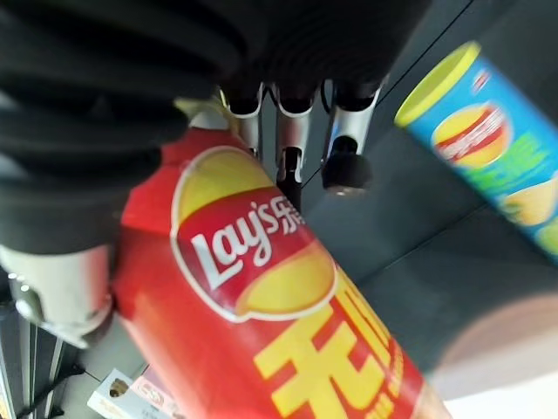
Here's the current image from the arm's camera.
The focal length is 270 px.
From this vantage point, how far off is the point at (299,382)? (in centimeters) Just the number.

7.2

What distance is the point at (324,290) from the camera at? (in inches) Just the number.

3.3

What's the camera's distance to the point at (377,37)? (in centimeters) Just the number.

6.2

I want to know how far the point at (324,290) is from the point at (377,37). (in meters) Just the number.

0.066

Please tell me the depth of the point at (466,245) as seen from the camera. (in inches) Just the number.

15.4

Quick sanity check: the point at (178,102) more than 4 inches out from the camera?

No

